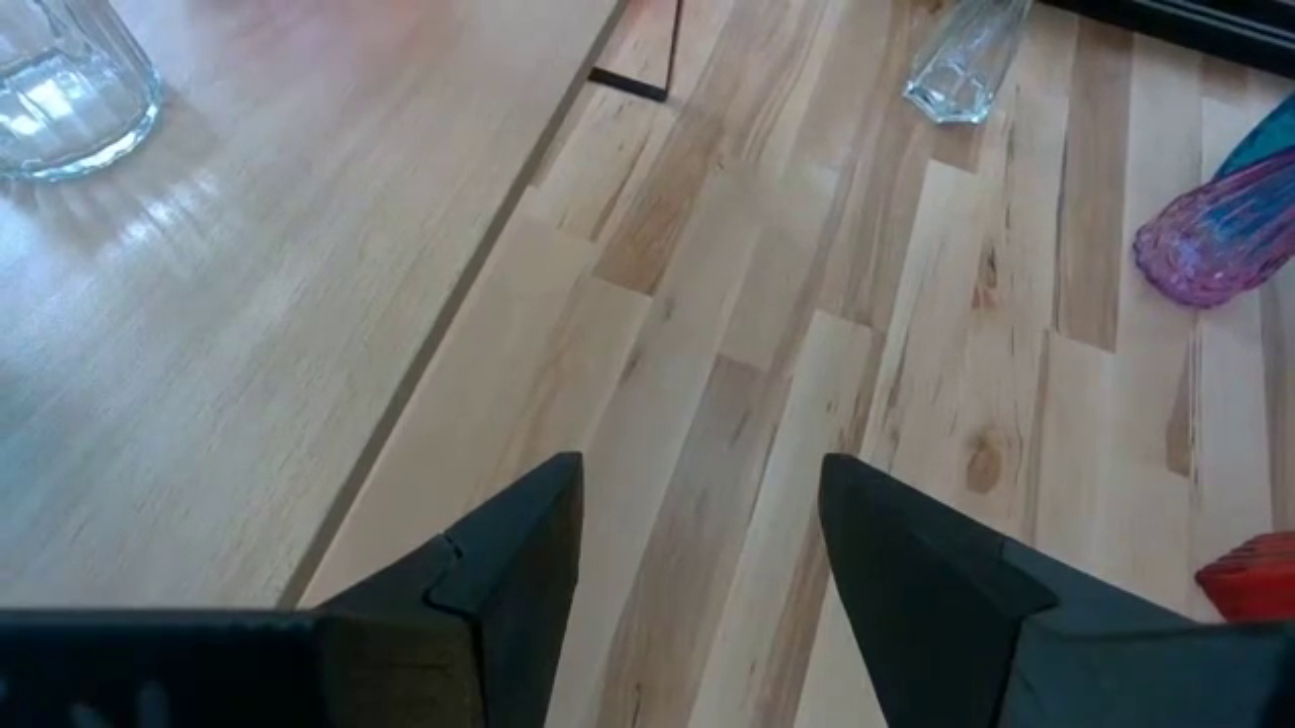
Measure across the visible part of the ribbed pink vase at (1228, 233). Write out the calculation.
Real size ≈ 6.7 cm
Opposite edges: (1204, 185), (1255, 286)
Apparent size = √((1255 - 1204)² + (286 - 185)²) = 113 px
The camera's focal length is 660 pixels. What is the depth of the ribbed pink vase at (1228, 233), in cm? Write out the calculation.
Distance = focal length × real size / apparent size = 660 × 6.7 / 113 = 39.1 cm
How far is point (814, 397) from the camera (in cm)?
35.5
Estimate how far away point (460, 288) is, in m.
0.20
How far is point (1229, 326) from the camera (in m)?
0.40
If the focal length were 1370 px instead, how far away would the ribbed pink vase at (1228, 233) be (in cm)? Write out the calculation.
Distance = focal length × real size / apparent size = 1370 × 6.7 / 113 = 81.2 cm
